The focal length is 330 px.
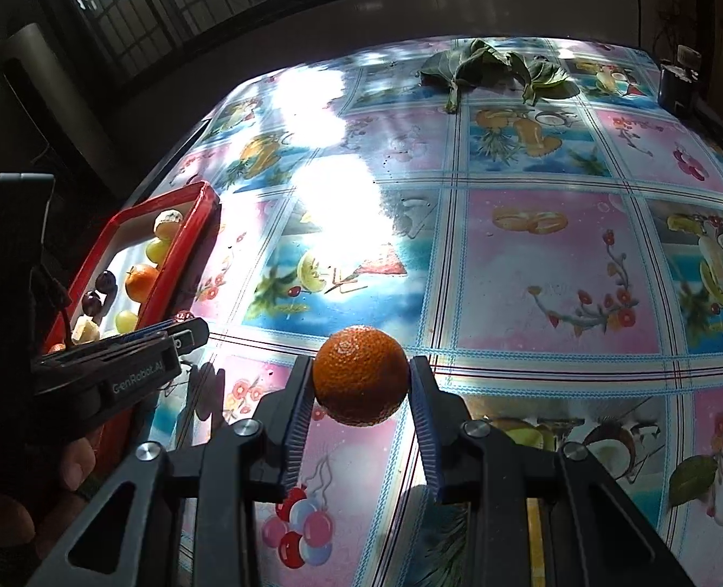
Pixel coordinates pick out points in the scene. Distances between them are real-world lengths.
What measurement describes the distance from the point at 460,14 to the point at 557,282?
1224 millimetres

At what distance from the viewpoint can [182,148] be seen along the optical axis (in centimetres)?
48.3

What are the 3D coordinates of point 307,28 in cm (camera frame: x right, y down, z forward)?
(-20.8, -102.4, 98.1)

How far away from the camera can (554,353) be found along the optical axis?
150 mm

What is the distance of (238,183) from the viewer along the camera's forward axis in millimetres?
338

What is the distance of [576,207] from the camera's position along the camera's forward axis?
0.194 m

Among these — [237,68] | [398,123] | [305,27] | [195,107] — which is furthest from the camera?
[195,107]

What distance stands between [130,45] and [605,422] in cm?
234.2

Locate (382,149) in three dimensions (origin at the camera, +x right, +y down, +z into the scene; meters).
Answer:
(0.020, -0.133, 0.290)

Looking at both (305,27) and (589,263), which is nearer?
(589,263)

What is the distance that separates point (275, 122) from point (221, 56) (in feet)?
3.807

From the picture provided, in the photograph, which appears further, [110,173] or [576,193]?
[110,173]

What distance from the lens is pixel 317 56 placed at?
1.072 metres

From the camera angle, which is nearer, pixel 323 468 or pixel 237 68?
pixel 323 468

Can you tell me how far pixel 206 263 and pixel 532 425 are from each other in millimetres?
272

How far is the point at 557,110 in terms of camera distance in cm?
26.3

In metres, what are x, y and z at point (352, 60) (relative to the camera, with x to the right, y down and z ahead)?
(-0.015, -0.381, 0.449)

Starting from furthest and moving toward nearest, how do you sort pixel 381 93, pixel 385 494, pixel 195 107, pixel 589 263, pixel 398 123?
pixel 195 107, pixel 381 93, pixel 398 123, pixel 589 263, pixel 385 494

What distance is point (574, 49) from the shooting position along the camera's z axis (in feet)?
1.017

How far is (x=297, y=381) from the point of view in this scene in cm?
9.9

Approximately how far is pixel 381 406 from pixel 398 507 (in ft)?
0.231

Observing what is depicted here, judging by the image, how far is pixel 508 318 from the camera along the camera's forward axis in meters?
0.169

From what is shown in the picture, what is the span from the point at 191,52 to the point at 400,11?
97.7 cm
